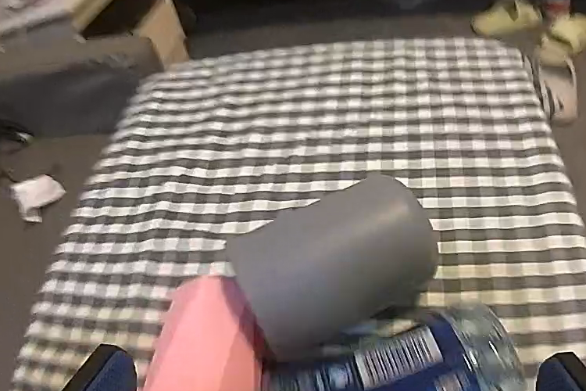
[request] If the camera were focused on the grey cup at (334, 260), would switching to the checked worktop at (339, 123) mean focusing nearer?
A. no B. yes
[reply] A
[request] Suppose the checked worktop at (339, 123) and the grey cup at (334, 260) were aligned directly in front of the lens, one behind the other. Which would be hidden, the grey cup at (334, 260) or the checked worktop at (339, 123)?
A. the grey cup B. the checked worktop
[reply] B
